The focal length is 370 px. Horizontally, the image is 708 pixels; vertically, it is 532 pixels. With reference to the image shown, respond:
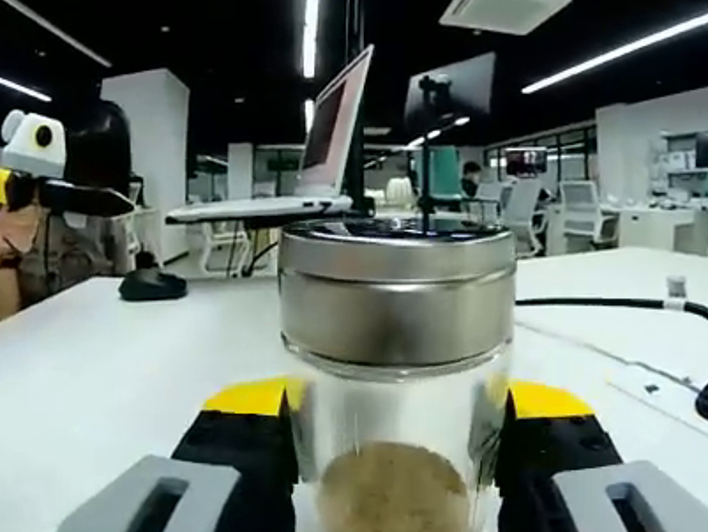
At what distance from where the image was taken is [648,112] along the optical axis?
3.465 meters

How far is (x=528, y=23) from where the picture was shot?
258.6 cm

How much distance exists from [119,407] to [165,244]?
4.831 meters

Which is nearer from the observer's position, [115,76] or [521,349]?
[521,349]

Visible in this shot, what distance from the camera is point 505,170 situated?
4574 millimetres

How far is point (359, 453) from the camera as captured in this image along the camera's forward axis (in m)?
0.077

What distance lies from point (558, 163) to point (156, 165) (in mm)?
5503

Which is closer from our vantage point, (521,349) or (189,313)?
(521,349)

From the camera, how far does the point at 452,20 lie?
9.007 ft

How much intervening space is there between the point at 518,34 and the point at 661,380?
381.4 centimetres

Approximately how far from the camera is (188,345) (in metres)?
0.317

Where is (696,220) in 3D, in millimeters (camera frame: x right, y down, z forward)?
(3118, -295, 2319)

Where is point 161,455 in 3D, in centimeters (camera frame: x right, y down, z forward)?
(-10.6, 10.5, 16.3)

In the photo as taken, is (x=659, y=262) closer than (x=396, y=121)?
Yes

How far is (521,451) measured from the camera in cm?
7.1

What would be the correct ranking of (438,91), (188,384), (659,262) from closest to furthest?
(188,384) < (659,262) < (438,91)

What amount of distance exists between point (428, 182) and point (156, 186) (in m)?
3.906

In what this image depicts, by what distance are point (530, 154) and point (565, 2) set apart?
2428 mm

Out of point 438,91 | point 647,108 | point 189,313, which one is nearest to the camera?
point 189,313

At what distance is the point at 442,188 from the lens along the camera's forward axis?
5.872 ft

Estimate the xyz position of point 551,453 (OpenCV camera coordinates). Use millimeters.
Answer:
(41, 43, 66)

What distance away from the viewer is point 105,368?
0.248 meters

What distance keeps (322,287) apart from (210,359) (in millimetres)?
259
